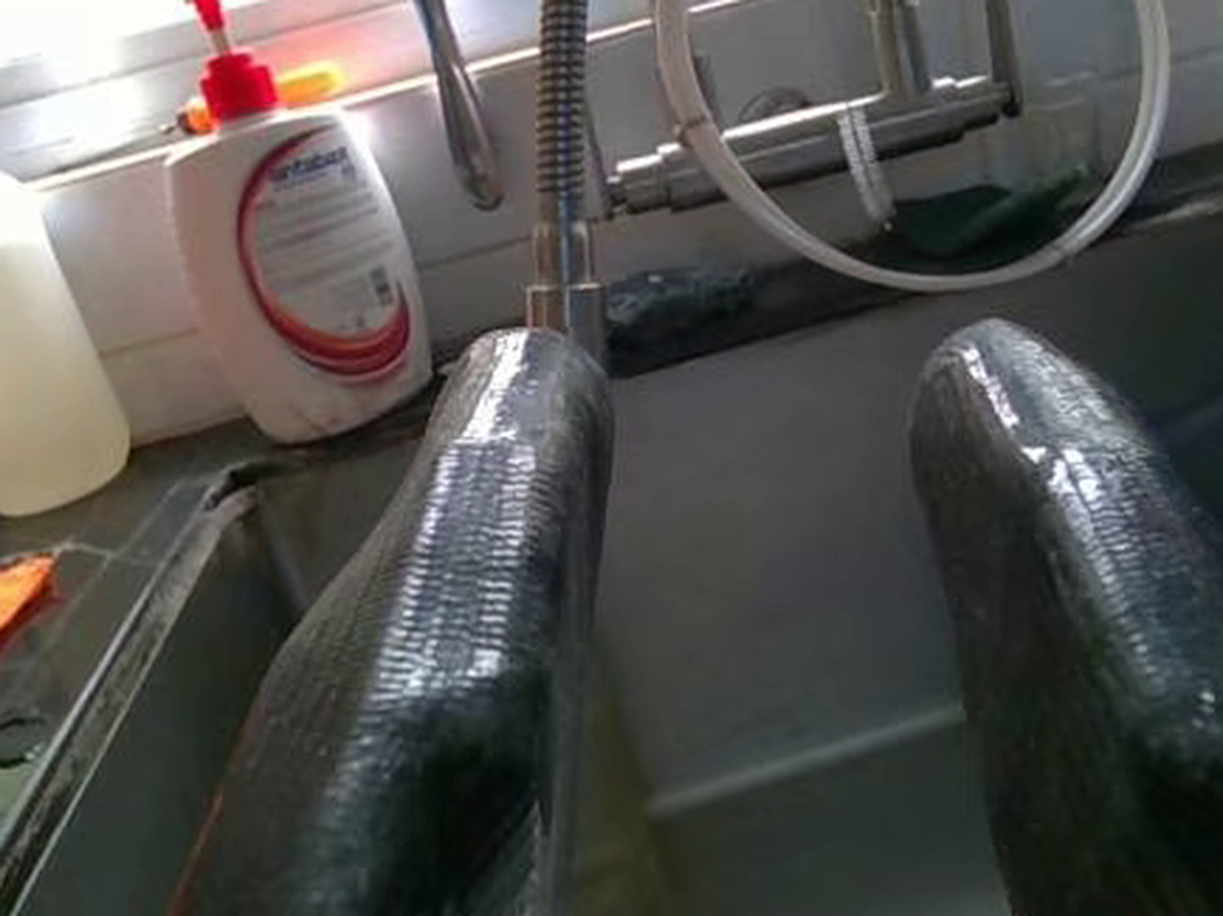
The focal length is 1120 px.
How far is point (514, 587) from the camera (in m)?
0.065
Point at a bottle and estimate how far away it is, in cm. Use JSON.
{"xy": [294, 249], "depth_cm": 46.1}
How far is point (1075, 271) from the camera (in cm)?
50.8
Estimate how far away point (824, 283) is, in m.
0.501
